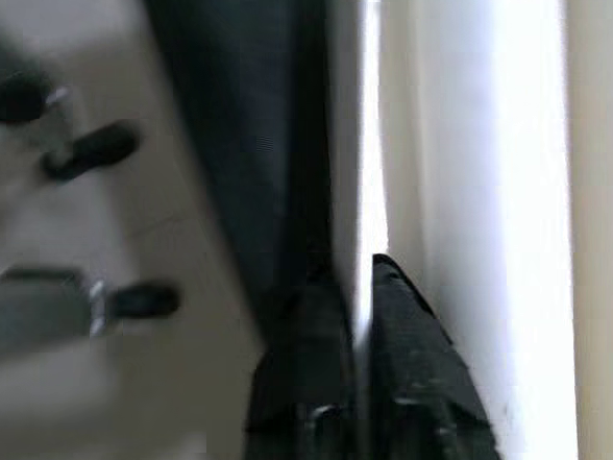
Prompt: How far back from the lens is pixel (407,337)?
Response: Pixel (407,337) sits 0.068 metres from the camera.

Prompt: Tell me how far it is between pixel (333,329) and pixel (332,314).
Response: The segment joining pixel (333,329) and pixel (332,314) has a length of 0.003 metres.

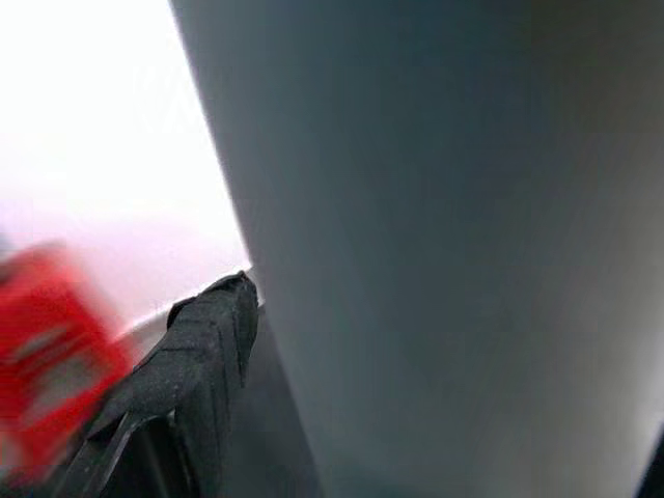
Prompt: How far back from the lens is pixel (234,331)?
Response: Pixel (234,331) sits 0.084 metres from the camera.

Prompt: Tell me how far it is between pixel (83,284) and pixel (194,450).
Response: The segment joining pixel (83,284) and pixel (194,450) has a length of 1.012 metres.

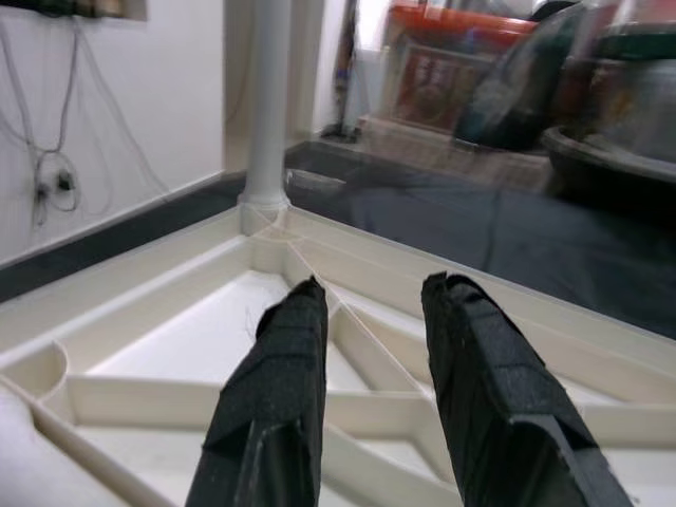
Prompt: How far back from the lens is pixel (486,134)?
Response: Pixel (486,134) sits 1.050 metres from the camera.

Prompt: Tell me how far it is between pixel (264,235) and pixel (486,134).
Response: The segment joining pixel (264,235) and pixel (486,134) has a length of 0.811 metres.

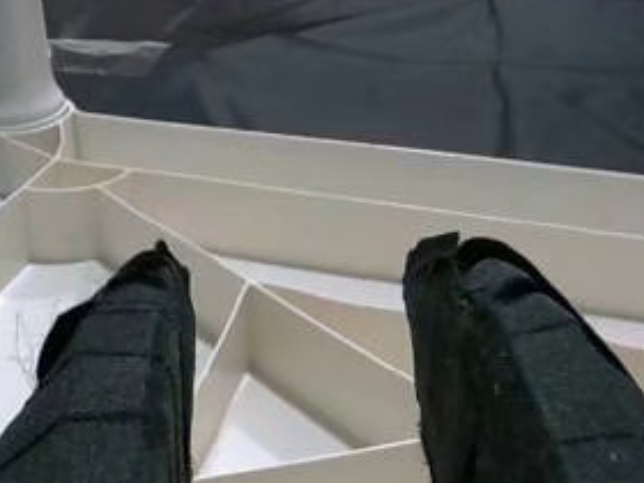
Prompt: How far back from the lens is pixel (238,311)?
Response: Pixel (238,311) sits 0.307 metres from the camera.

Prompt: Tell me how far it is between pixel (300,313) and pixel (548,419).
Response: The segment joining pixel (300,313) and pixel (548,419) has a length of 0.228 metres.

